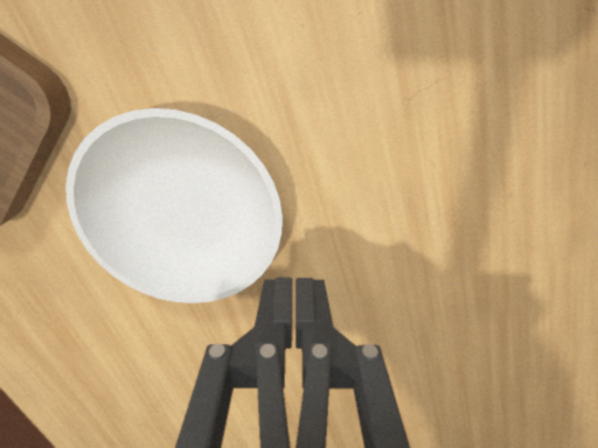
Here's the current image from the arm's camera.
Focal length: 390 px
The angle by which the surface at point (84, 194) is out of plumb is 35 degrees.
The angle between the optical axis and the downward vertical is 28 degrees.
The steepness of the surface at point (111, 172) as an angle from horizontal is 39 degrees.
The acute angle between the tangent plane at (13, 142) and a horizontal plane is 0 degrees.
